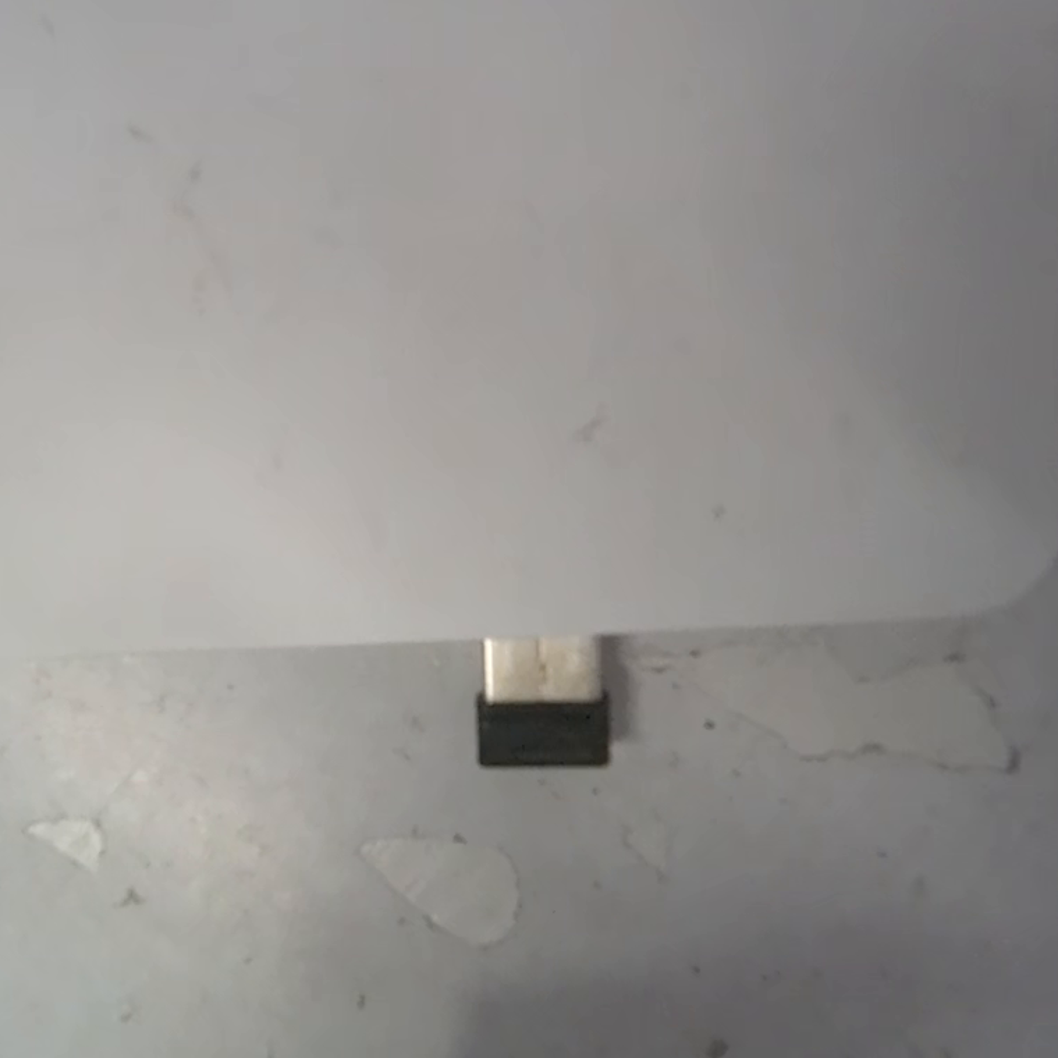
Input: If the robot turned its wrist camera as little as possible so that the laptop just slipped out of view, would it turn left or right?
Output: Right
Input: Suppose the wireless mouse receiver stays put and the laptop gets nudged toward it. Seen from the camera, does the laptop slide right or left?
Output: Right
